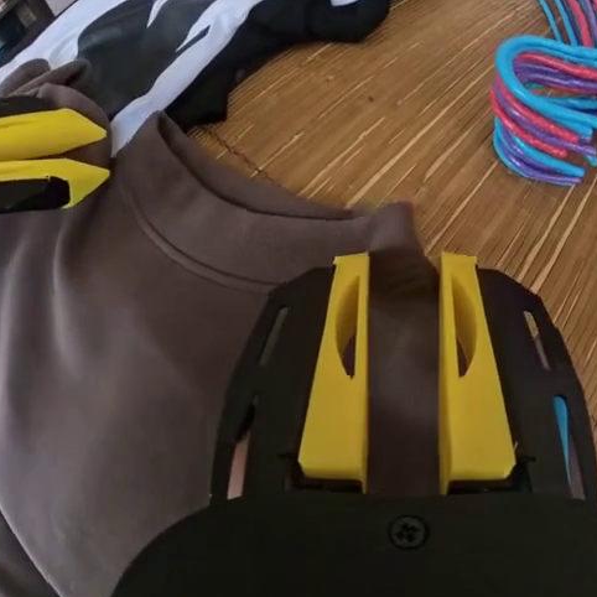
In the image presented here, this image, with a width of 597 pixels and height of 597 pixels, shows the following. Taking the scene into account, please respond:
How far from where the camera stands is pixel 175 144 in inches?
9.54

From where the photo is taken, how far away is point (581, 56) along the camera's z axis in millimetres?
120

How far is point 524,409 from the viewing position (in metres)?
0.061

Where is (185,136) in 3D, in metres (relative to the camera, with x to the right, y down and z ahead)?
(-0.090, -0.115, 0.242)

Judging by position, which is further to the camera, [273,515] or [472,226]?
[472,226]

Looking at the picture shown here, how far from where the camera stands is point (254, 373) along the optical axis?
0.084m

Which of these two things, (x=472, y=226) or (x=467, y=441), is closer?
(x=467, y=441)

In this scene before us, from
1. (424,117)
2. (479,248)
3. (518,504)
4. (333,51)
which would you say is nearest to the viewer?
(518,504)

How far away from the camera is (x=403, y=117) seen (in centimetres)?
22.7

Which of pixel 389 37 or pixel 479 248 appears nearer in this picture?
pixel 479 248

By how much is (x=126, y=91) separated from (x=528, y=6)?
448 millimetres

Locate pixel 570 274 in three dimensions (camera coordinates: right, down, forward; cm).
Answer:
(16.9, -1.3, 17.1)

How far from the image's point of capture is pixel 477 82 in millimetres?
223

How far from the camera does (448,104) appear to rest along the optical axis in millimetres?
223

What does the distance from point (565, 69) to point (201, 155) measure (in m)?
0.250

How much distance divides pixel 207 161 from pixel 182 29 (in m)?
0.194

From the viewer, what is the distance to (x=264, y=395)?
7.9 centimetres

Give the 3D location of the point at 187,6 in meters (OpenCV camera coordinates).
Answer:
(-0.148, -0.304, 0.299)

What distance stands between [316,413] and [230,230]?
0.156 m

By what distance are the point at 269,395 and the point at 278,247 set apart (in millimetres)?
129

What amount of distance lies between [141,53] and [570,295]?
471 mm

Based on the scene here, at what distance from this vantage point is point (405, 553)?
0.044 meters

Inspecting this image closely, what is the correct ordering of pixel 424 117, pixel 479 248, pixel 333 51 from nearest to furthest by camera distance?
pixel 479 248 < pixel 424 117 < pixel 333 51
